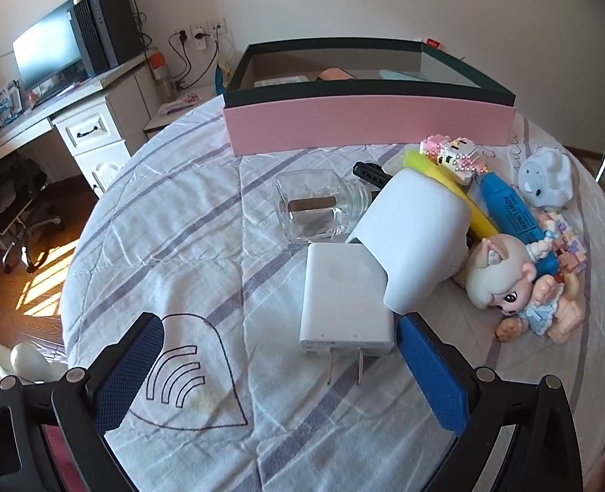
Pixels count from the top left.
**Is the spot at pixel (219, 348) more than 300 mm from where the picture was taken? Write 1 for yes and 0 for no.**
0

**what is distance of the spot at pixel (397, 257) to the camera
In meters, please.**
0.109 m

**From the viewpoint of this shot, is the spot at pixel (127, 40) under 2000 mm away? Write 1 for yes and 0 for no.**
1

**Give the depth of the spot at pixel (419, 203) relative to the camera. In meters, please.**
0.106 m

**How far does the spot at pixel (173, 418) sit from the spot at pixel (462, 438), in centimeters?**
10.9 cm

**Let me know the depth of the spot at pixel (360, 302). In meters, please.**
0.112 m

